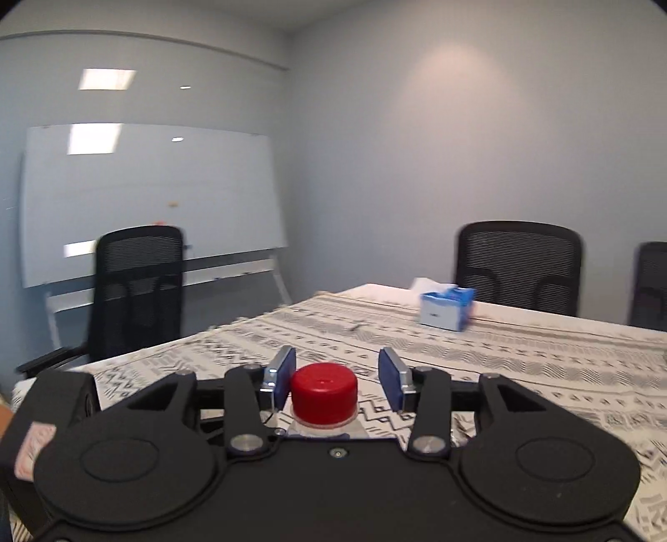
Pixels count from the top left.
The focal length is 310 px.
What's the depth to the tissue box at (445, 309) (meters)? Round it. 0.67 meters.
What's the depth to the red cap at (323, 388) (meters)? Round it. 0.11 meters.
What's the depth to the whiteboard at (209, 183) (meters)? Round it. 1.82 meters.
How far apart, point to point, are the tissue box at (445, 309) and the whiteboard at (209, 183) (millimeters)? 1703 millimeters.
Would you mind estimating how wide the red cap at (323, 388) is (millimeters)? 26 millimeters.
